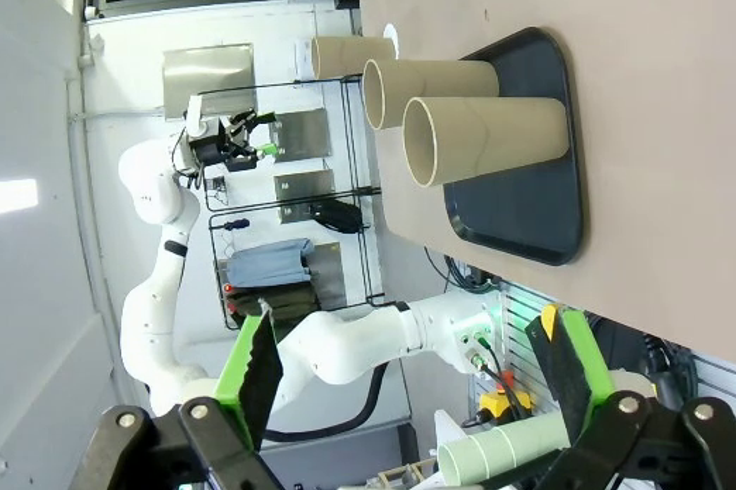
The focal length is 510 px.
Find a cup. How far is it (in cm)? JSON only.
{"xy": [392, 83], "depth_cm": 57.0}
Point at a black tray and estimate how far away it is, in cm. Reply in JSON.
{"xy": [520, 211], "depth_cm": 62.4}
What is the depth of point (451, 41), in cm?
74.3
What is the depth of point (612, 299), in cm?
47.6
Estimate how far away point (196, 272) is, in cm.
405.4
